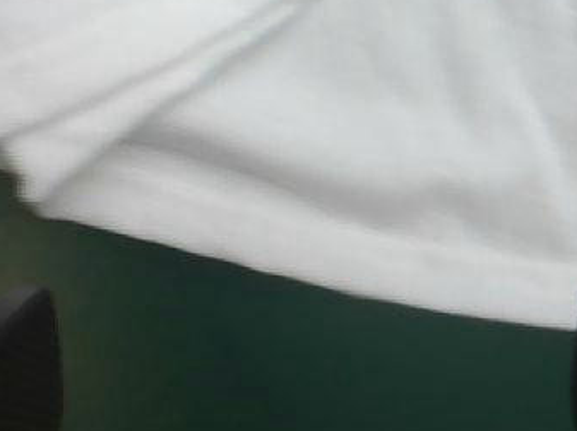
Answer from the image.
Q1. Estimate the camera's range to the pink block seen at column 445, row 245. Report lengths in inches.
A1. Not in view

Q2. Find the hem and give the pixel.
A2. column 459, row 269

